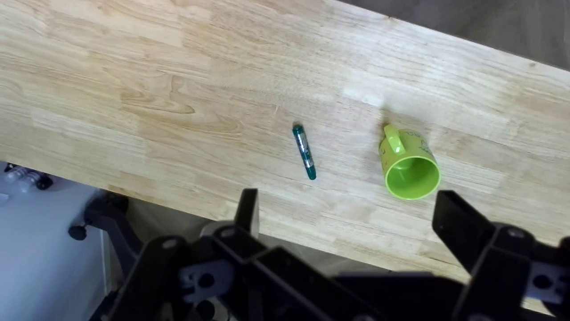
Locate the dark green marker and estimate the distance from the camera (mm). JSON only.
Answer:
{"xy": [304, 152], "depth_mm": 611}

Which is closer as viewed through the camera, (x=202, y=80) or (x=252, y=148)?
(x=202, y=80)

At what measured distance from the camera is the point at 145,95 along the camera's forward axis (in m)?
0.61

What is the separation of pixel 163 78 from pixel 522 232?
592 mm

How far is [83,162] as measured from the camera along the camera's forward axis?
725 mm

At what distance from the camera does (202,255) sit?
0.11 meters

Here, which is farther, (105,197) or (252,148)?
(105,197)

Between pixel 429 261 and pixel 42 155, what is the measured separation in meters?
0.91

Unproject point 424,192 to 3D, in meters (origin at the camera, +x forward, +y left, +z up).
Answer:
(0.540, -0.228, -0.050)

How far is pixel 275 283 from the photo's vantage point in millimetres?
84

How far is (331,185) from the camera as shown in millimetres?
668

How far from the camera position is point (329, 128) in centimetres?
59.9

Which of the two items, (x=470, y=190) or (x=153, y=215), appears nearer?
(x=470, y=190)

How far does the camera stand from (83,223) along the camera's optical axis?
5.107 feet

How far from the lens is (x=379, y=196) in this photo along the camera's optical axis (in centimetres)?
66.7

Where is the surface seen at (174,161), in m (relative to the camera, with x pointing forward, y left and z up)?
(0.688, 0.235, 0.002)

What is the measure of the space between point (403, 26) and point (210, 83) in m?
0.33

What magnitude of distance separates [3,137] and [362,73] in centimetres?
77.1
